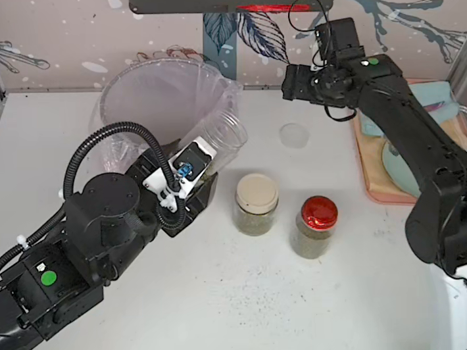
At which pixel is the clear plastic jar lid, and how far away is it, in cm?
(293, 135), 115.4 cm
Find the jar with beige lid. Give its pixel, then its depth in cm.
(256, 197), 90.1 cm
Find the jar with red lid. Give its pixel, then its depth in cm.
(314, 226), 84.9 cm
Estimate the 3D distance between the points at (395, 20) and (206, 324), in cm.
81.3
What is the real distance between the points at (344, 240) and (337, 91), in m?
0.372
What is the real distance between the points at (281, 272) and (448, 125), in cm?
58.1
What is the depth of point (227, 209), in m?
1.022
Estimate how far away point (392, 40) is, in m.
1.186
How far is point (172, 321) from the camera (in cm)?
86.0
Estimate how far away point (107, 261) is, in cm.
50.6
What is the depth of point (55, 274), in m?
0.484
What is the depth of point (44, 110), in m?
1.255
